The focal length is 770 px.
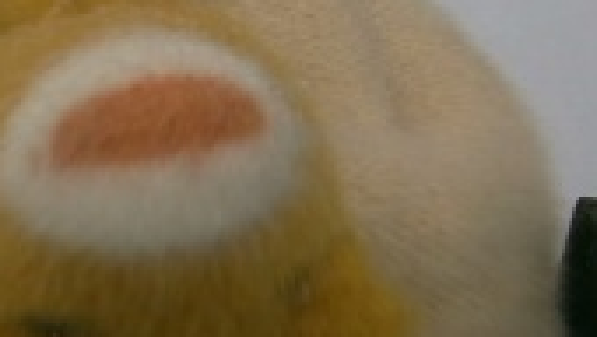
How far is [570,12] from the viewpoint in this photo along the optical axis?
0.499 ft

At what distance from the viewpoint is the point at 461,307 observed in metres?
0.097

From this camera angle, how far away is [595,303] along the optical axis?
0.273ft

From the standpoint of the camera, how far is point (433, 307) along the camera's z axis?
0.314ft

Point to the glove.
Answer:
(166,254)

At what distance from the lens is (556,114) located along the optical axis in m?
0.144

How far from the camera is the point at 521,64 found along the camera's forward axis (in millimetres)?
146
